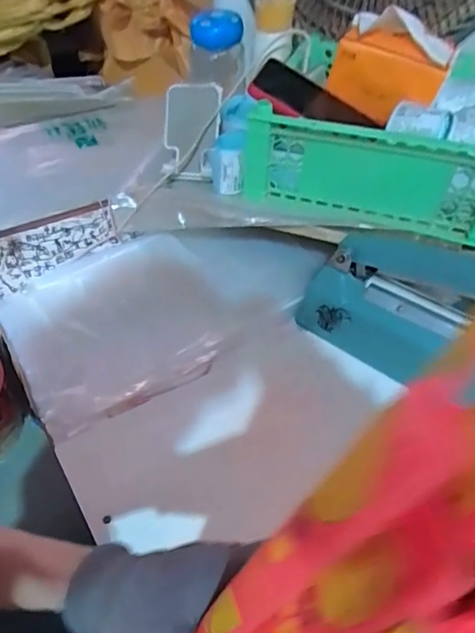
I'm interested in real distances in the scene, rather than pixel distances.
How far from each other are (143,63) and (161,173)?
1.02 metres

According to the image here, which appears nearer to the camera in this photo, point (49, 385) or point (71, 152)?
point (49, 385)

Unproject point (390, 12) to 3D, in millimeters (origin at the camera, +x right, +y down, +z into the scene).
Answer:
(151, -306, 588)

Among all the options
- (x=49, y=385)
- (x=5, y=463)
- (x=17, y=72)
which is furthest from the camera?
(x=17, y=72)

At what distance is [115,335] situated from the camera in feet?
1.89

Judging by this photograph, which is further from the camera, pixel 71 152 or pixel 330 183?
pixel 71 152

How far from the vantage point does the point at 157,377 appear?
547mm

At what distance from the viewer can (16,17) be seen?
1.36 m

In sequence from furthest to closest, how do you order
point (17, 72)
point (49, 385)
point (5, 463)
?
point (17, 72) → point (5, 463) → point (49, 385)

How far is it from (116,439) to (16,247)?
27.7cm

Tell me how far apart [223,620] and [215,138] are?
556 mm

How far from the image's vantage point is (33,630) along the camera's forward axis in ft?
1.24

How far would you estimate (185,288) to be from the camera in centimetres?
63.6

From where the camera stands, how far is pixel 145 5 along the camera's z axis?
1368 mm

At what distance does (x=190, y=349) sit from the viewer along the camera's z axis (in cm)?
56.9

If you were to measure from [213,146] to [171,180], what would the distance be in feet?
0.22

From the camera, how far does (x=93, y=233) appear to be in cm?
65.0

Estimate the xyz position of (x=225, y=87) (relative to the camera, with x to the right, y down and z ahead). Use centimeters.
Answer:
(-2.4, -29.7, 71.0)

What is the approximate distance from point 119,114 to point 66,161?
0.765 feet

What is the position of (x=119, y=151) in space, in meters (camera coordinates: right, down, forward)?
(-0.256, -0.334, 1.051)

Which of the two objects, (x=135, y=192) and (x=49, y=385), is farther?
(x=135, y=192)

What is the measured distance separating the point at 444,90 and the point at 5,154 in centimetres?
74.3

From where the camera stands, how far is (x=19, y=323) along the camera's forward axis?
599 mm
